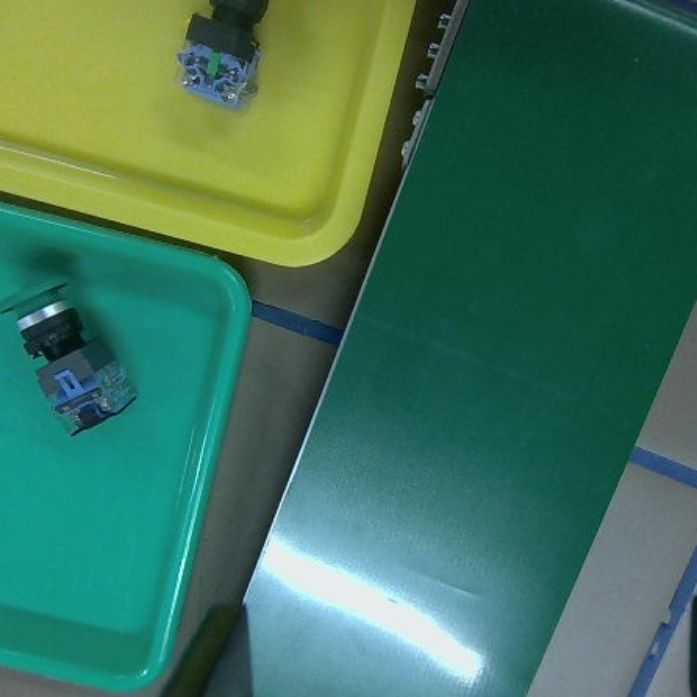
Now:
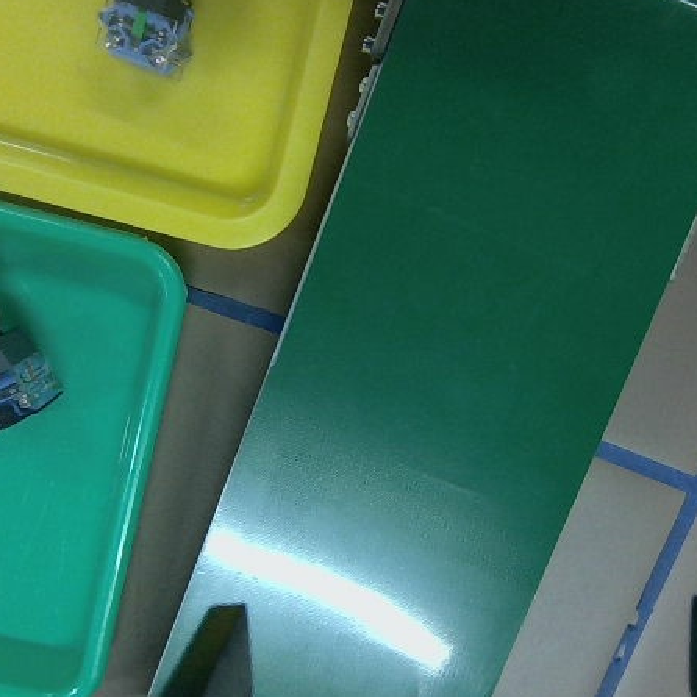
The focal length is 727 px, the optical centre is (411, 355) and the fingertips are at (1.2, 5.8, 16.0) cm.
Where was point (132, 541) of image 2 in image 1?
[197, 536]
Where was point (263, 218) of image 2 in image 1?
[321, 238]
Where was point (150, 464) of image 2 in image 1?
[216, 464]
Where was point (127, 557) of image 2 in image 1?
[193, 550]
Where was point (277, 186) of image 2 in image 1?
[335, 209]
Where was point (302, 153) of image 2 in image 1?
[359, 181]
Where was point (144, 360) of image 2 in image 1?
[211, 368]
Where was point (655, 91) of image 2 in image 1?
[685, 120]
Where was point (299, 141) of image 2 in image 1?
[355, 167]
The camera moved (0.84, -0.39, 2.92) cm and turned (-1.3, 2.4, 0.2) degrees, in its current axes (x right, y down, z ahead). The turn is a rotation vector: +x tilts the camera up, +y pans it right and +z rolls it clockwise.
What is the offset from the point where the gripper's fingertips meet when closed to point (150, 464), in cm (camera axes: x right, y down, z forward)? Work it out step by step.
Match in image 1: (216, 464)
Lens distortion: small
Without the rotation = (216, 464) rotated by (1.3, -2.4, -0.2) degrees = (184, 449)
Shift in x = 184 - 150 = 34 px
Pixels from centre = 184 - 411 = -227 px
Depth = (focal length × move right - pixels from centre × move ahead) / shift = (727 × 0.84 - (-227) × 2.92) / 34 = (610.68 - (-662.84)) / 34 = 1273.52 / 34 = 37.5 cm
Right of the camera = (x - centre x) × depth / focal length = (150 - 411) × 37.5 / 727 = -13.5 cm
Down from the camera = (y - centre y) × depth / focal length = (464 - 355) × 37.5 / 727 = 5.6 cm
From the fingertips = (right, down, depth) - fingertips = (-13.5, 5.6, 37.5) - (1.2, 5.8, 16.0) = (-14.7, -0.2, 21.5) cm
Between the fingers? no
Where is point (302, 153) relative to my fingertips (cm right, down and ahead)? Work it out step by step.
Match in image 1: (359, 181)
Lens distortion: small
Without the rotation = (359, 181) rotated by (1.3, -2.4, -0.2) degrees = (327, 163)
Shift in x = 327 - 302 = 25 px
Pixels from centre = 327 - 411 = -84 px
Depth = (focal length × move right - pixels from centre × move ahead) / shift = (727 × 0.84 - (-84) × 2.92) / 25 = (610.68 - (-245.28)) / 25 = 855.96 / 25 = 34.2 cm
Right of the camera = (x - centre x) × depth / focal length = (302 - 411) × 34.2 / 727 = -5.1 cm
Down from the camera = (y - centre y) × depth / focal length = (153 - 355) × 34.2 / 727 = -9.5 cm
From the fingertips = (right, down, depth) - fingertips = (-5.1, -9.5, 34.2) - (1.2, 5.8, 16.0) = (-6.3, -15.3, 18.2) cm
Between the fingers? no
